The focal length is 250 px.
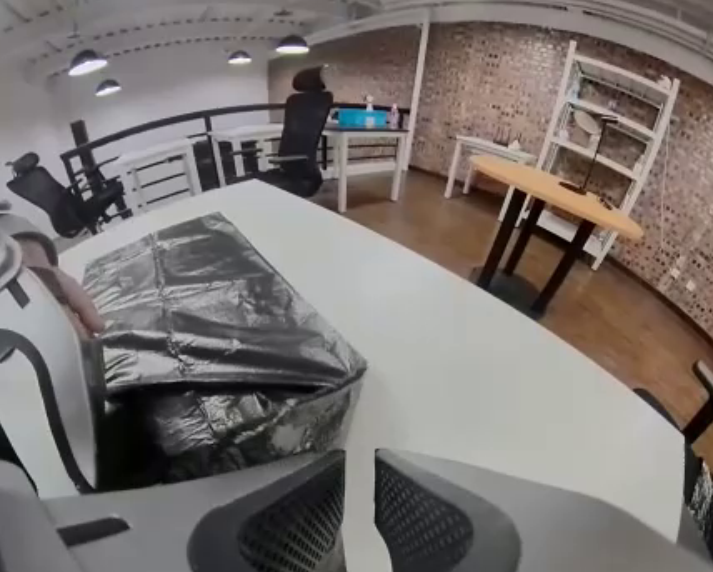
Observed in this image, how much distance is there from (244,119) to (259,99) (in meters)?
1.103

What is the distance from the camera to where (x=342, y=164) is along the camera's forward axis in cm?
212.3

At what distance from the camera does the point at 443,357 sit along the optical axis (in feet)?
0.601

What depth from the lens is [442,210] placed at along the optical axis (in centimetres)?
263.4

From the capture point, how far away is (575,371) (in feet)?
0.560

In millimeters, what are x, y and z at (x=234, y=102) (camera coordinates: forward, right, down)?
(5270, -2981, -4583)

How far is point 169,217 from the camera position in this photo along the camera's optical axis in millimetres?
401

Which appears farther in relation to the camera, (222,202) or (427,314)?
(222,202)

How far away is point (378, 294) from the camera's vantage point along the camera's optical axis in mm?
243

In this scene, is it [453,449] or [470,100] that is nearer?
[453,449]

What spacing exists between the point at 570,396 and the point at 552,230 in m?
2.992

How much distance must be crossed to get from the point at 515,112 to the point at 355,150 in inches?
88.55

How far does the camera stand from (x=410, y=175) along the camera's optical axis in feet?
12.116

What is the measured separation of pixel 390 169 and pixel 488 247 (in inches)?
99.56

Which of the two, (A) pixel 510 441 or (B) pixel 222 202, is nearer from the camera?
(A) pixel 510 441

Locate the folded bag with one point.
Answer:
(219, 332)

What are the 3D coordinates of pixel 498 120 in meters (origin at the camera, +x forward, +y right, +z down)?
(2.717, 1.782, -2.163)

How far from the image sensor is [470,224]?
242.7 centimetres
